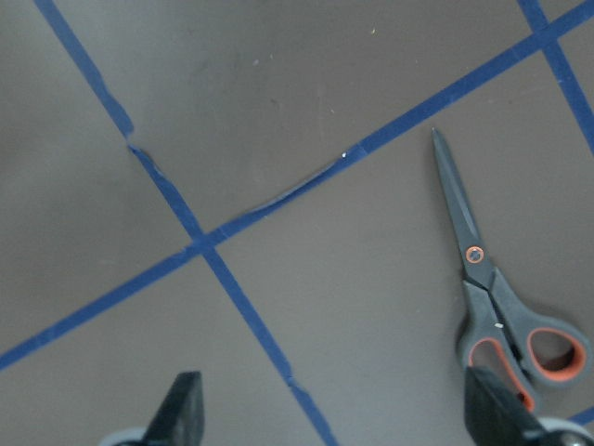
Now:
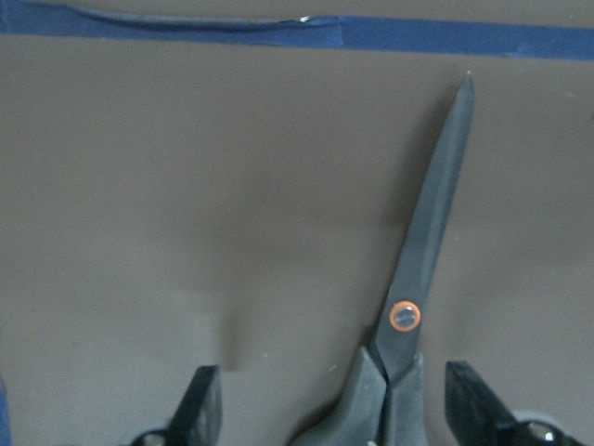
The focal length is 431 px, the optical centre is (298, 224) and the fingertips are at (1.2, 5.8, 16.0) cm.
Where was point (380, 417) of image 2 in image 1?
[494, 309]
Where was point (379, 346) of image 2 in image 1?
[471, 275]
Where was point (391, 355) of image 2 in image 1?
[480, 276]
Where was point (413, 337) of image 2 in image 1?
[485, 262]
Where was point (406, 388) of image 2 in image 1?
[498, 288]
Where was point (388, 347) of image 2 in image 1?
[476, 273]
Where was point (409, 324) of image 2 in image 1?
[479, 257]
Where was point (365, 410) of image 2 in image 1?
[483, 310]
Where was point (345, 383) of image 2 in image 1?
[466, 303]
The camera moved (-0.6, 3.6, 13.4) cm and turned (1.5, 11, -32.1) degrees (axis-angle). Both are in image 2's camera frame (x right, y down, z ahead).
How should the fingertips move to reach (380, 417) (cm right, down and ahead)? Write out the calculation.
Match in image 1: (494, 309)
Lens distortion: small
Without the rotation = (494, 309) rotated by (-1.5, -11, 32.1) degrees = (333, 381)
Parallax in x = 333 - 380 = -47 px
Pixels from centre = 333 - 298 = 35 px
Depth = (focal length * move right - pixels from centre * move ahead) / parallax = (431 * (-0.6) - 35 * 13.4) / (-47) = (-258.6 - 469) / (-47) = -727.6 / (-47) = 15.5 cm
Right of the camera = (x - centre x) * depth / focal length = (380 - 298) * 15.5 / 431 = 2.9 cm
Down from the camera = (y - centre y) * depth / focal length = (417 - 224) * 15.5 / 431 = 6.9 cm
From the fingertips = (right, down, depth) - fingertips = (2.9, 6.9, 15.5) - (1.2, 5.8, 16.0) = (1.7, 1.1, -0.5) cm
Would closing now pinch that exact spot? maybe
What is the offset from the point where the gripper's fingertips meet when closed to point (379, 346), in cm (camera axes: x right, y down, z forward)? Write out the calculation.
Match in image 1: (471, 275)
Lens distortion: small
Without the rotation = (471, 275) rotated by (-1.5, -11, 32.1) degrees = (332, 342)
Parallax in x = 332 - 379 = -47 px
Pixels from centre = 332 - 298 = 34 px
Depth = (focal length * move right - pixels from centre * move ahead) / parallax = (431 * (-0.6) - 34 * 13.4) / (-47) = (-258.6 - 455.6) / (-47) = -714.2 / (-47) = 15.2 cm
Right of the camera = (x - centre x) * depth / focal length = (379 - 298) * 15.2 / 431 = 2.9 cm
Down from the camera = (y - centre y) * depth / focal length = (346 - 224) * 15.2 / 431 = 4.3 cm
From the fingertips = (right, down, depth) - fingertips = (2.9, 4.3, 15.2) - (1.2, 5.8, 16.0) = (1.7, -1.5, -0.8) cm
Would closing now pinch that exact spot? maybe
